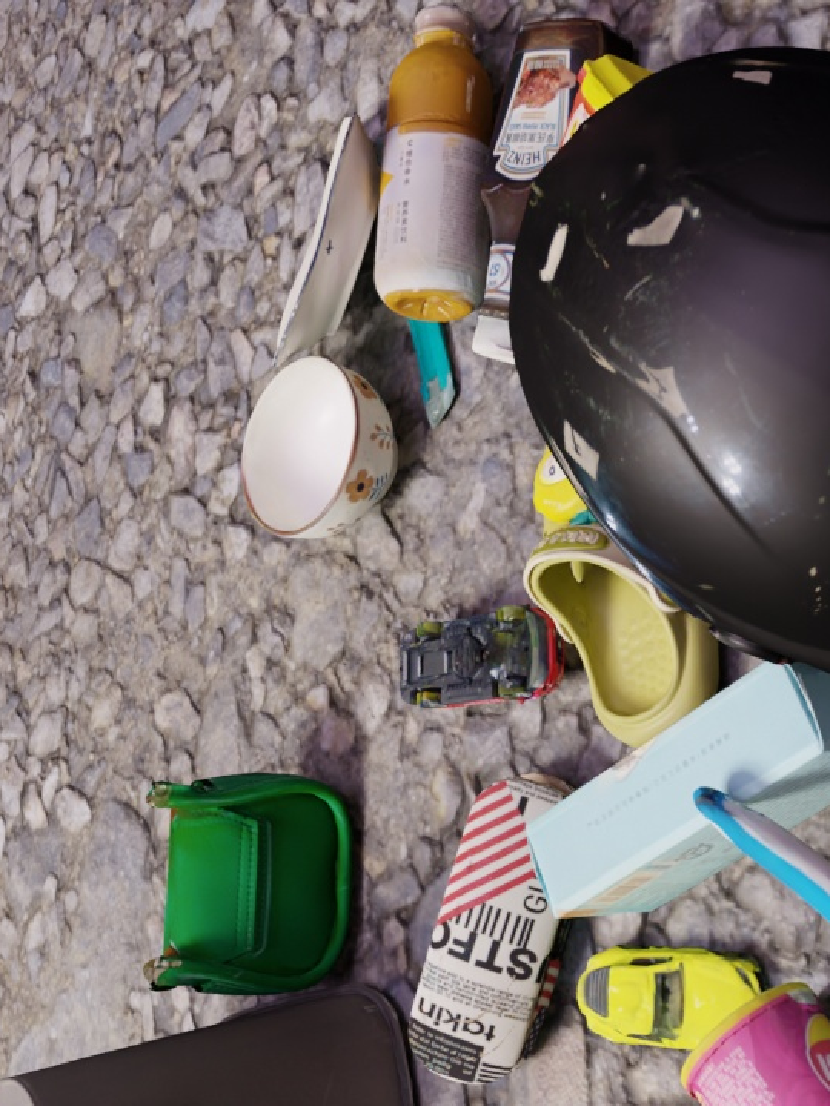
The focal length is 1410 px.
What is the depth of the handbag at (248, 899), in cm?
84.1
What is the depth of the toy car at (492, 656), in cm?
78.9
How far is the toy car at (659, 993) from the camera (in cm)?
68.5
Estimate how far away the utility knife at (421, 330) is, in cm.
90.7
